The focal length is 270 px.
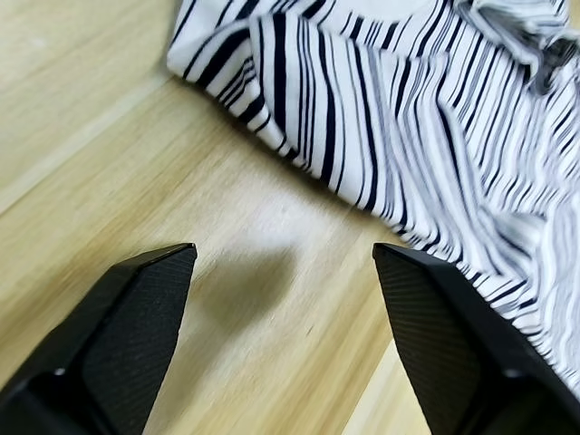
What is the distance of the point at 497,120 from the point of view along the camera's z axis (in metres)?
0.184

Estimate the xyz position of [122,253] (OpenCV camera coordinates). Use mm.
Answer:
(-56, 7, 93)

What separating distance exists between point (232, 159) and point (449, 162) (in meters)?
0.125

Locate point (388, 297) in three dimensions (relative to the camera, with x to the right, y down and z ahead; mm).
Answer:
(37, 24, 102)

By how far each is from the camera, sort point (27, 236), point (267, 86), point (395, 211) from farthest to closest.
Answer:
point (395, 211) → point (267, 86) → point (27, 236)

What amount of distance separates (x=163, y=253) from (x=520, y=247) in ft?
0.716

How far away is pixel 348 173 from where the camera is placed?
12.5 cm

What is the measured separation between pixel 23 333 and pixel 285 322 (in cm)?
9.0

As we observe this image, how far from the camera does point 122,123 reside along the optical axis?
0.094 meters

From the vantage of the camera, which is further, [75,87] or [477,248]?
[477,248]

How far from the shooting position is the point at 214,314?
109mm

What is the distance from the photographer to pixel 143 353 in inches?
2.74

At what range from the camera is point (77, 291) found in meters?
0.086

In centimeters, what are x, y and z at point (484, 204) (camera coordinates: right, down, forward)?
(12.3, -1.8, 17.3)

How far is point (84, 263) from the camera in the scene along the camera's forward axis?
0.088m

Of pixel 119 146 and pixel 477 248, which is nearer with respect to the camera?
pixel 119 146

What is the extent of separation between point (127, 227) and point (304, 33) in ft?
0.330

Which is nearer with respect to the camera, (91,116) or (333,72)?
(91,116)

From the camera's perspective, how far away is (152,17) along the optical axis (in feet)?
0.316

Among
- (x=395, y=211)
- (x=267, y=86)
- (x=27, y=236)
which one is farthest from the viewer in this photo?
(x=395, y=211)

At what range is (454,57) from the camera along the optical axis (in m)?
0.162

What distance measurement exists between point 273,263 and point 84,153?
0.078 m

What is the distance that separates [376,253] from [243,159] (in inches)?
2.58
